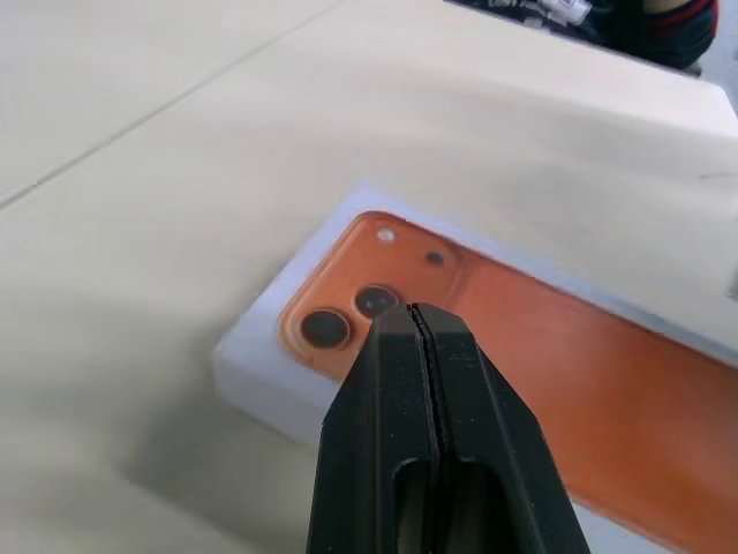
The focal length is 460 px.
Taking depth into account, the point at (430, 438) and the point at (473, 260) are 10 cm apart.
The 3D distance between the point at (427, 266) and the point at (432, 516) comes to 10 cm.
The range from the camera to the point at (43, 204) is 20 cm.
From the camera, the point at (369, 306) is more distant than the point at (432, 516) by 8 cm.
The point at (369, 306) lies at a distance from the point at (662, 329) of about 10 cm.
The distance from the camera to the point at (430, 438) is 6 cm.
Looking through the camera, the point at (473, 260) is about 16 cm away.
